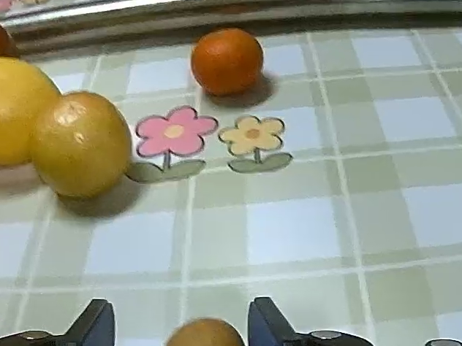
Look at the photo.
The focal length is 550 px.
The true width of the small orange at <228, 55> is 0.036 meters.
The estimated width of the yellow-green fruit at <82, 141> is 0.045 meters.
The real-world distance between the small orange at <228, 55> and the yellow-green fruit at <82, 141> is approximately 0.089 meters.
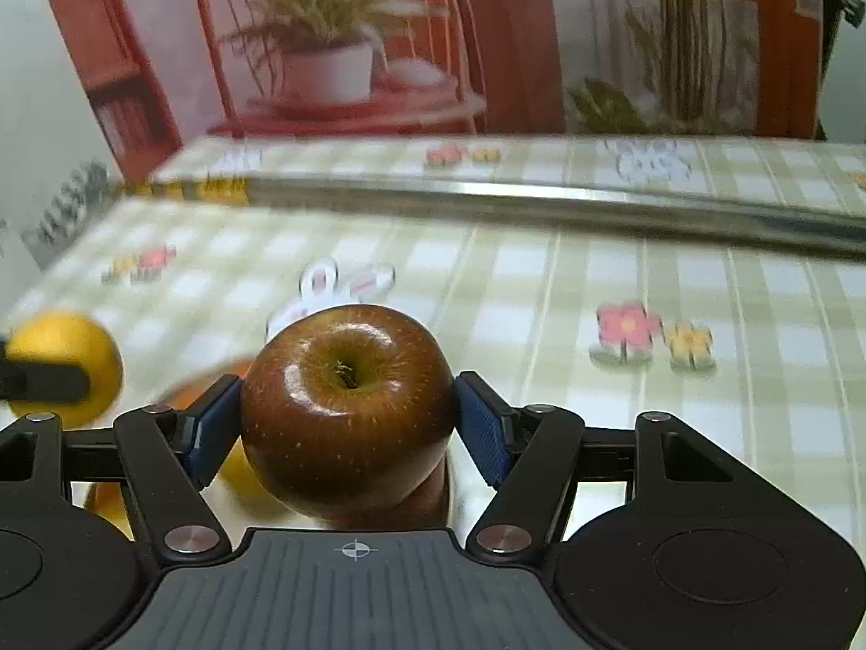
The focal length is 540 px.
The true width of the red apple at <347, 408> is 0.051 meters.
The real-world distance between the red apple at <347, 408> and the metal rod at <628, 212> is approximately 0.311 meters.
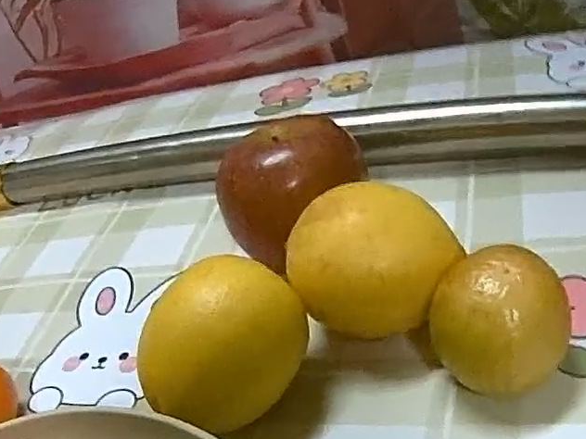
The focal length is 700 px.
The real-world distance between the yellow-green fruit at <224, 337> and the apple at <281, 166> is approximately 0.084 meters.
